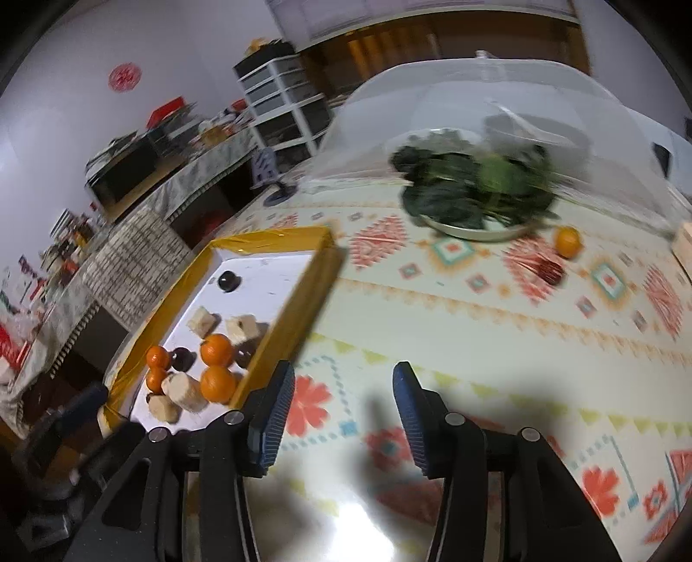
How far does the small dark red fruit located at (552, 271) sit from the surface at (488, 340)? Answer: about 9.5 cm
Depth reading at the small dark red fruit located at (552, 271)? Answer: about 18.7 cm
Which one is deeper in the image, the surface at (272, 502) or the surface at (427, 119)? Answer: the surface at (427, 119)
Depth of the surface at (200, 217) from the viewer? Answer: about 150.4 cm
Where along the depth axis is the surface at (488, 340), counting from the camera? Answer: about 18.8 cm
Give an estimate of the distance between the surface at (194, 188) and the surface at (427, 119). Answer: about 122.2 cm
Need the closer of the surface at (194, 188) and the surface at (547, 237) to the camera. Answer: the surface at (547, 237)
